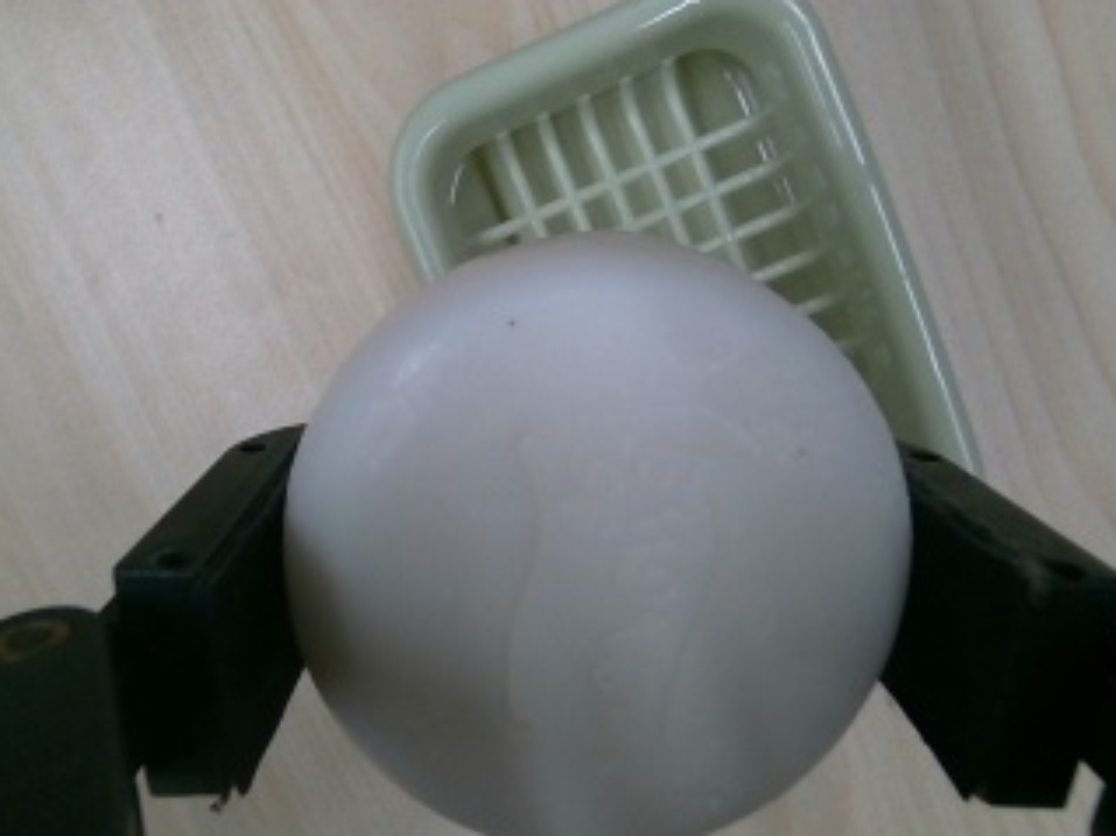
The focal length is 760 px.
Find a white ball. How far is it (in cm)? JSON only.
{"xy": [599, 529], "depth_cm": 6.7}
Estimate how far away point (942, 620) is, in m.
0.08
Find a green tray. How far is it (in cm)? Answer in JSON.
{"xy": [662, 127], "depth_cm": 15.3}
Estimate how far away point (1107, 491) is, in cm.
17.4
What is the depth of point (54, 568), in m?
0.18
